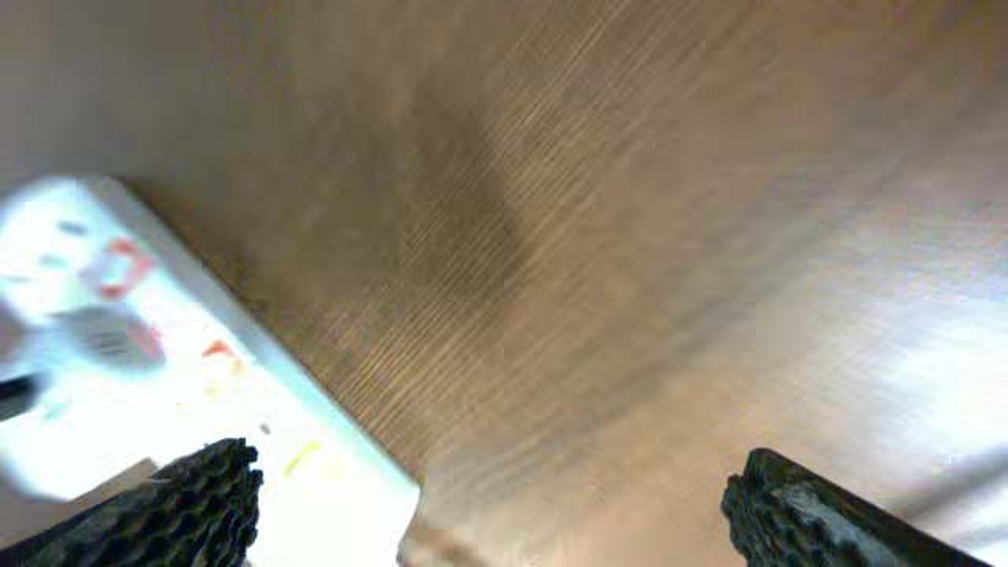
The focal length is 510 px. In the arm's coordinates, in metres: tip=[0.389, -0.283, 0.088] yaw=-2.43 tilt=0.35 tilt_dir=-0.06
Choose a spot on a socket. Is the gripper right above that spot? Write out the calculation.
Socket: at (159, 364)
Spot straight below the gripper: (567, 329)
Error right in the image ≈ -0.146 m
Error up in the image ≈ -0.014 m
Image right, in the arm's axes = (cos(yaw), sin(yaw)) = (cos(-2.43), sin(-2.43)) = (-0.757, -0.653)
Image up, in the arm's axes = (-sin(yaw), cos(yaw)) = (0.653, -0.757)
Move = error right × image right + error up × image up = -0.146 × (-0.757, -0.653) + (-0.014) × (0.653, -0.757) = (0.101, 0.106) m
Goal = tip + move = (0.389, -0.283) + (0.101, 0.106) = (0.490, -0.177) m
Distance to move = √(0.101² + 0.106²) = 0.146 m
Lined up (within 0.02 m)? 0.146 ≥ 0.02, so no
